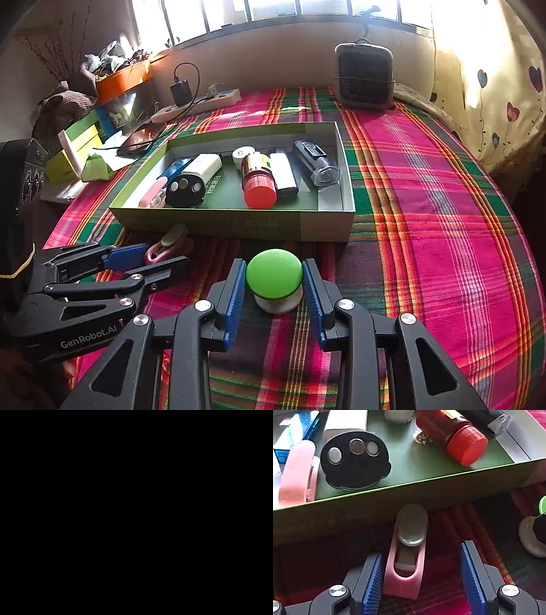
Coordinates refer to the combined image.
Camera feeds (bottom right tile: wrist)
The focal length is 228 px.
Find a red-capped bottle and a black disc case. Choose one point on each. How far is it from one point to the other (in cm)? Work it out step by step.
Red-capped bottle: at (453, 431), depth ≈ 16.3 cm
Black disc case: at (355, 461), depth ≈ 14.1 cm
Difference in the image plane ≈ 7.0 cm
Depth difference = 16.3 - 14.1 = 2.2 cm
Straight-line distance = √(difference in the image plane² + depth difference²) = √(7.0² + 2.2²) = 7.3 cm
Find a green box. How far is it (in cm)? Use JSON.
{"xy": [334, 518], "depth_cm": 11.0}
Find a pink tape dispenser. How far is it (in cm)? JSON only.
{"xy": [406, 563], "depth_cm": 10.7}
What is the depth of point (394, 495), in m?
0.115
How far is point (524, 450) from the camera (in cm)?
20.7
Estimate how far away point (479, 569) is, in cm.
8.9
